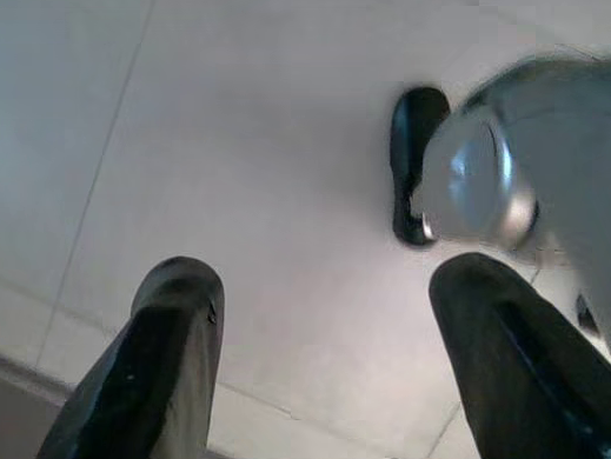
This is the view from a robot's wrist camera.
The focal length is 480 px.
Is the separation between pixel 394,70 and the camera under 30 centimetres? -> no
Am I right that pixel 205,74 is closer to the camera than pixel 500,98, or not? -> no
Need the farther of pixel 545,346 and pixel 283,263 from the camera. -> pixel 283,263
Say the depth of pixel 419,105. -> 55.2 centimetres
I need the actual distance from pixel 205,74 to pixel 394,70, not the on-screen one. -> 22.4 centimetres
Camera distance of pixel 291,152? -> 59.4 centimetres
How far apart, point to point, are pixel 419,105 and pixel 545,346? -> 52.0 centimetres
